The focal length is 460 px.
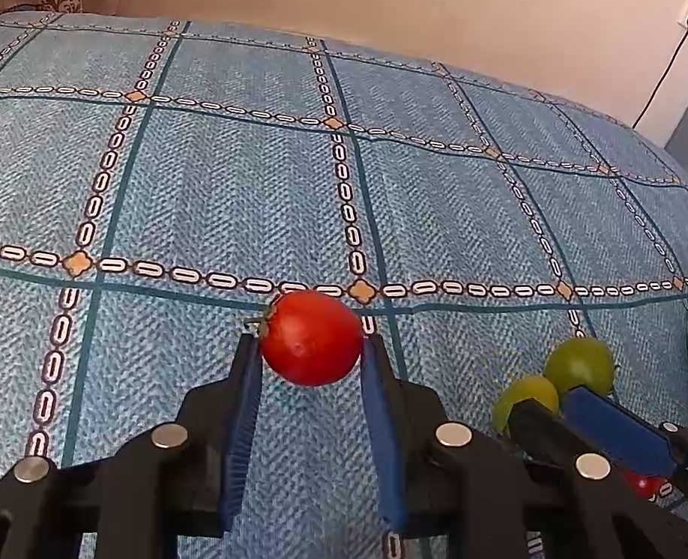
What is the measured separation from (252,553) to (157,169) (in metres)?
0.181

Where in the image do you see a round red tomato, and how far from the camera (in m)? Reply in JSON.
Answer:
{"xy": [311, 337], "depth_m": 0.114}

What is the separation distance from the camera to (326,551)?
138 millimetres

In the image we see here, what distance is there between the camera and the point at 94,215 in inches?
7.40

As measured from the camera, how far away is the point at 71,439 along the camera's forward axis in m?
0.132

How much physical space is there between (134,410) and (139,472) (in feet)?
0.284

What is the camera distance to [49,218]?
179mm

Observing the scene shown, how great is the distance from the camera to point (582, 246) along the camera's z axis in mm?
283

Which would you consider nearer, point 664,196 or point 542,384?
point 542,384

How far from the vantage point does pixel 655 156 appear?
1.413 ft

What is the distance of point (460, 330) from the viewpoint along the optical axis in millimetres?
214

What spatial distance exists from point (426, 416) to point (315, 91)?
27.7 cm

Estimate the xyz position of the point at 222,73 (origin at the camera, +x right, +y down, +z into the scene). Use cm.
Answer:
(-8.6, -14.6, 29.6)

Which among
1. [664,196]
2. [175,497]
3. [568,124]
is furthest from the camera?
[568,124]

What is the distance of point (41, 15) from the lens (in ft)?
1.012

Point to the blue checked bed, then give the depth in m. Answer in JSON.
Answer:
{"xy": [178, 193], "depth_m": 0.210}

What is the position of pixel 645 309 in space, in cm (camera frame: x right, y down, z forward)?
(20.2, 2.5, 26.0)

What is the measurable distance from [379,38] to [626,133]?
27.91 inches

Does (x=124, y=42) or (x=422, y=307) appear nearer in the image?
(x=422, y=307)
